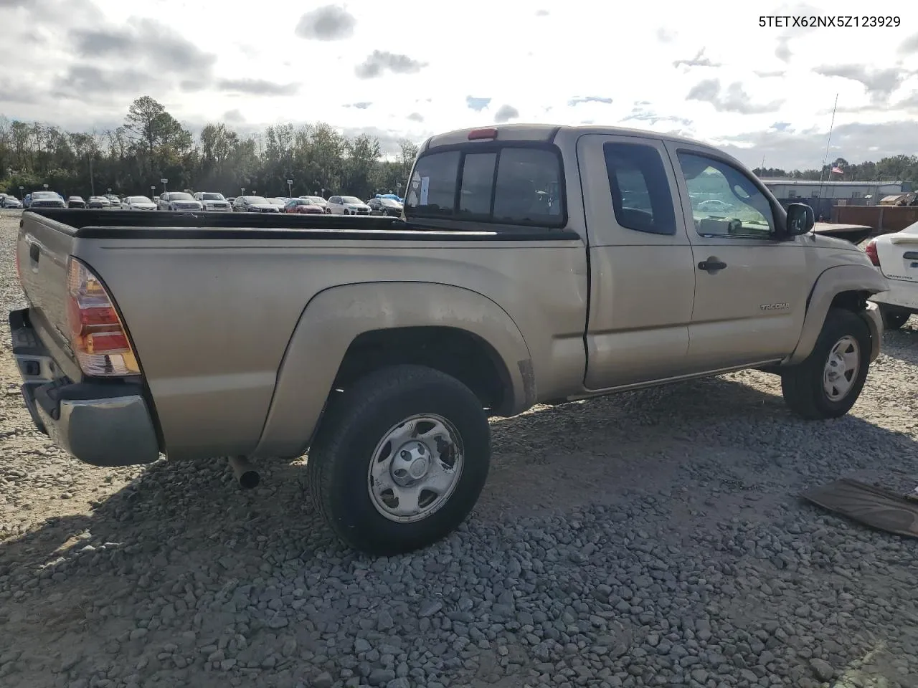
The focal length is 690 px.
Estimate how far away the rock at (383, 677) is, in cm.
251.4
